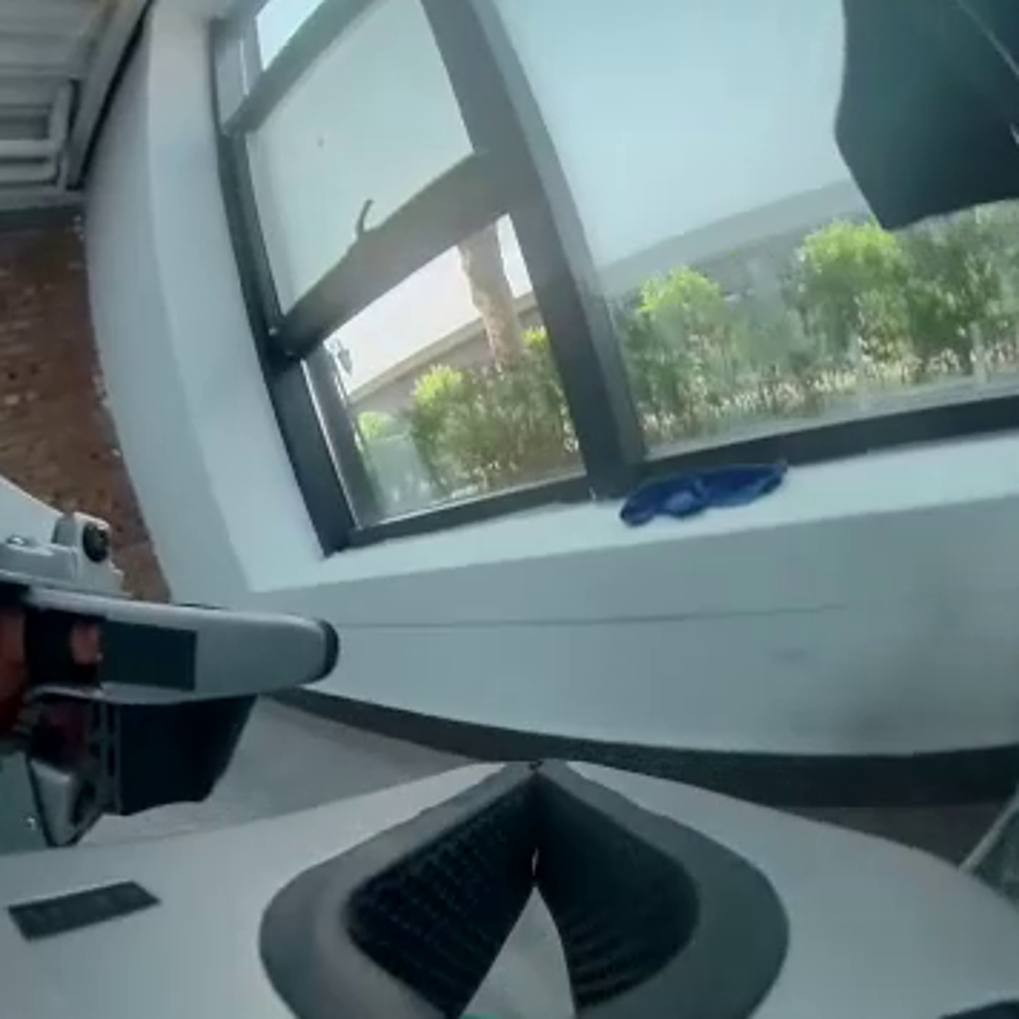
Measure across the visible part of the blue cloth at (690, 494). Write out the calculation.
Actual span ~ 21.4 cm
Endpoints: (621, 506), (782, 479)
Apparent span = sqrt((782 - 621)**2 + (506 - 479)**2) = 163 px
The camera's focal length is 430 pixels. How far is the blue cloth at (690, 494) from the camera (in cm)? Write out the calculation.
Depth = focal length * actual span / apparent span = 430 * 21.4 / 163 = 56.5 cm
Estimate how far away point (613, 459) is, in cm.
70.3
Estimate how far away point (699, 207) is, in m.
0.577
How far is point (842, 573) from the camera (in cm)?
36.4
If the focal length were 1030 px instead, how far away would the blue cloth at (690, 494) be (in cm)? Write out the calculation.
Depth = focal length * actual span / apparent span = 1030 * 21.4 / 163 = 135.2 cm
